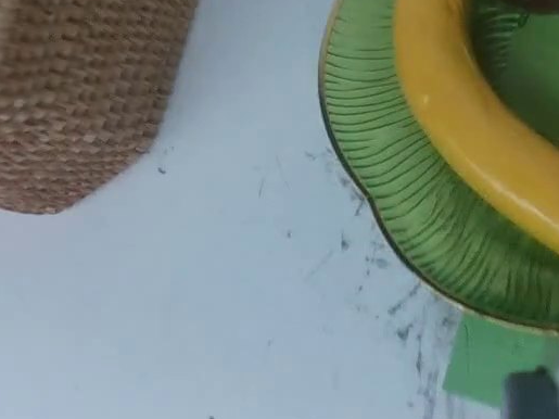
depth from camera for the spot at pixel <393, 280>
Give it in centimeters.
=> ~43.1 cm
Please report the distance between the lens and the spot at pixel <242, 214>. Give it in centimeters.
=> ~47.2 cm
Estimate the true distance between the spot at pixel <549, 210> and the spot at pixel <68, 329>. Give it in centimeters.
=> ~25.6 cm
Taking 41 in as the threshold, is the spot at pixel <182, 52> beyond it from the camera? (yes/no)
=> No
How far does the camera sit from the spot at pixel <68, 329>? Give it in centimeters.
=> ~50.5 cm
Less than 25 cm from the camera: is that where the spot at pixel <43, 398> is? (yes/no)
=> No
